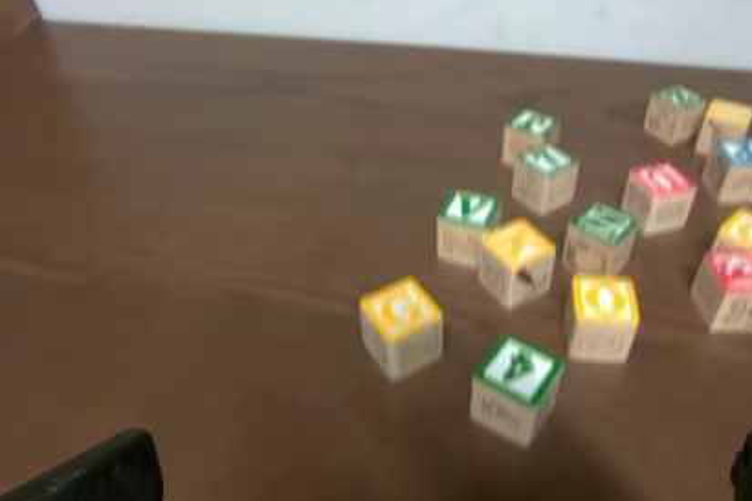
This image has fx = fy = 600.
Is the red-edged block @ (738, 287) the wrong answer to 'which is more to the left in this image, the red-edged block @ (738, 287) or the green-framed cube @ (604, 228)?'
A: no
B: yes
B
If this photo were rotated 180 degrees, would the green-framed cube @ (604, 228) end up right of centre?
A: no
B: yes
A
Moving the center of a region of interest from the red-edged block @ (738, 287) over to the wooden block @ (398, 309), is the horizontal move to the right or left?
A: left
B: right
A
